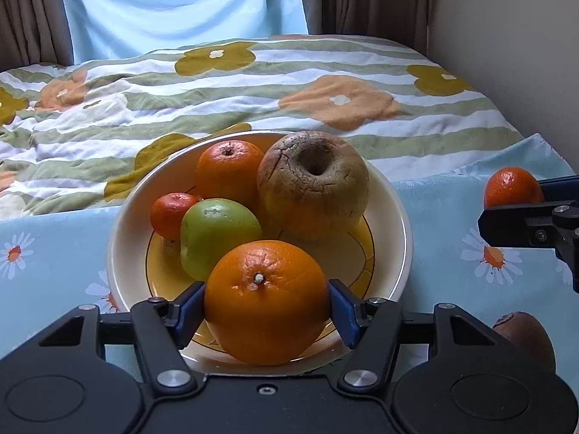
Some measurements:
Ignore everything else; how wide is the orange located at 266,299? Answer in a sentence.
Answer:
From the image, the width of the orange located at 266,299 is estimated at 2.1 inches.
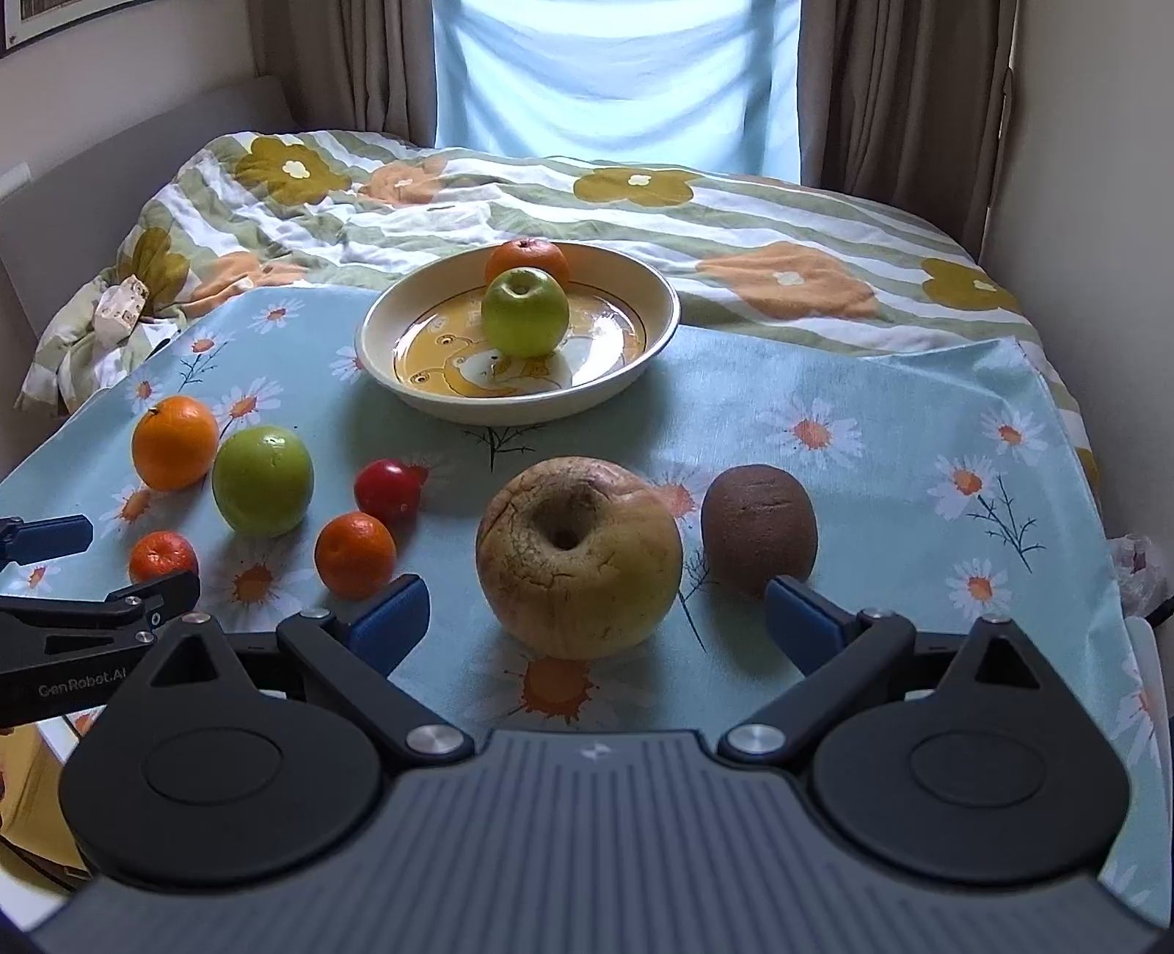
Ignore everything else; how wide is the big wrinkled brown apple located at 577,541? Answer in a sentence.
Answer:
From the image, the width of the big wrinkled brown apple located at 577,541 is estimated at 2.7 inches.
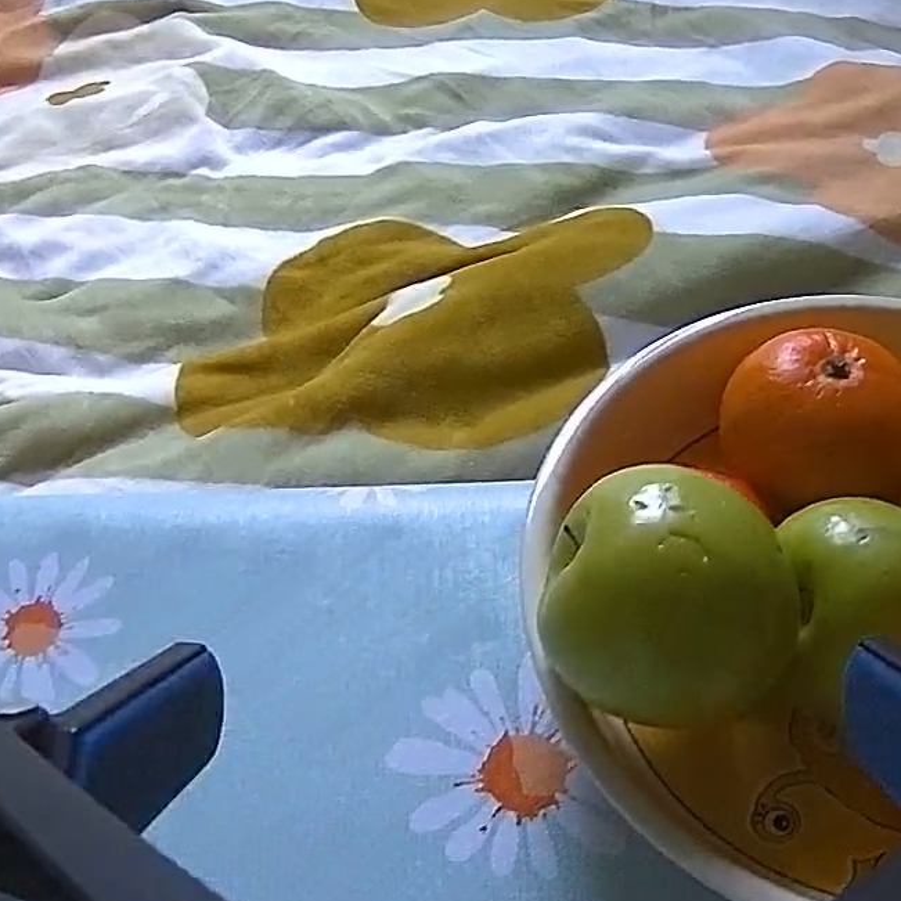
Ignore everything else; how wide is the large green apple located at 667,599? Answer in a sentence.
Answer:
From the image, the width of the large green apple located at 667,599 is estimated at 2.1 inches.
